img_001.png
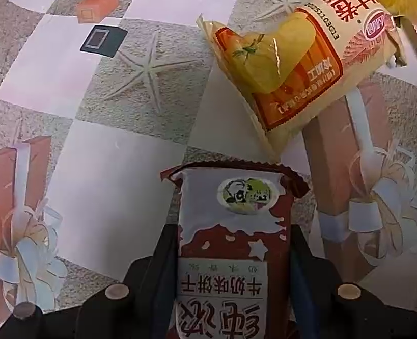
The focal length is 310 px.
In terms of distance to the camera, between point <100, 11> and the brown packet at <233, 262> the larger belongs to point <100, 11>.
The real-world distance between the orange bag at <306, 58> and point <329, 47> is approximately one centimetre.
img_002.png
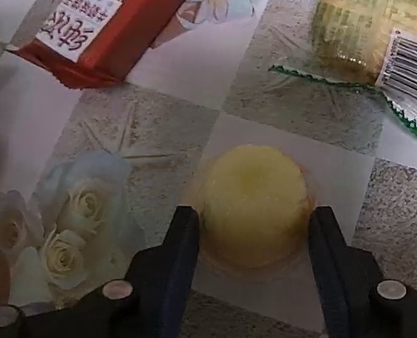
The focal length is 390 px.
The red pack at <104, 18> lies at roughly fourteen centimetres from the camera.
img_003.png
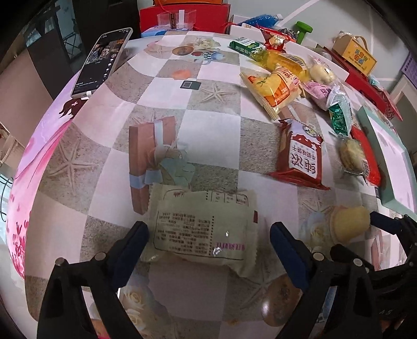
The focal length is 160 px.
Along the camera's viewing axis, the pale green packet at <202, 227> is eleven centimetres out.
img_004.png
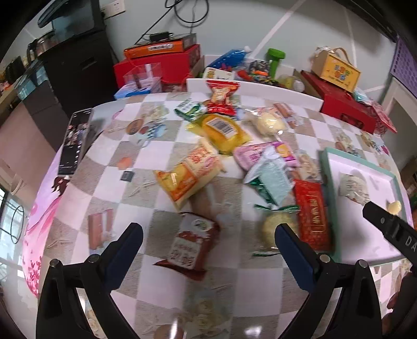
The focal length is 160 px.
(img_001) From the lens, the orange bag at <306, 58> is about eleven centimetres away.
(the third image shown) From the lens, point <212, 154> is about fifteen centimetres away.
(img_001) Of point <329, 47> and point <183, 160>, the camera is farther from point <183, 160>.
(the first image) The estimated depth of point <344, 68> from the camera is twelve centimetres.
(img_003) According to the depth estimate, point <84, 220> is ten centimetres from the camera.
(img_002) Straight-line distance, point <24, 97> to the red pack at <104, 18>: six centimetres.
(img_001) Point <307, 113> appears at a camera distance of twelve centimetres.
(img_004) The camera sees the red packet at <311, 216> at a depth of twenty centimetres.
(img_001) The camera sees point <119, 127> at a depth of fifteen centimetres.
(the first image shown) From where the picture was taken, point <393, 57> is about fifteen centimetres away.
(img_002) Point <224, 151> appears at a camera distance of fourteen centimetres.
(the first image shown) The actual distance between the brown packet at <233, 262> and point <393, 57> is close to fifteen centimetres.
